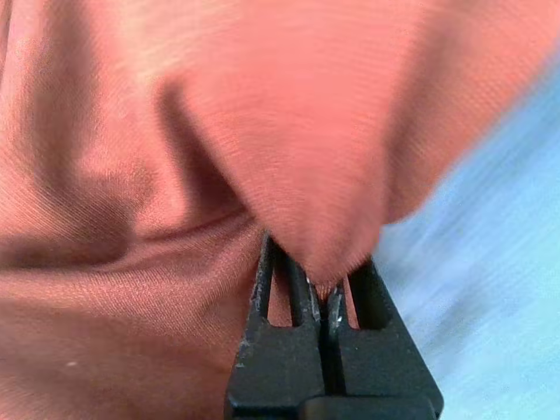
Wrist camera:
| the spot at pixel (47, 114) distance to camera (centimetres) | 10.9 |
| the cloth seen at (77, 174) z-depth (centimetres) | 11.3 |
| 3D distance between the spot at pixel (47, 114) and the cloth seen at (77, 174) (centimetres) | 1.9 |
| camera depth of the spot at pixel (503, 178) (centimetres) | 10.9 |
| the spot at pixel (493, 328) camera range (centimetres) | 12.6 |
| Distance (the spot at pixel (33, 248), the spot at pixel (508, 217)) (centimetres) | 15.1 |
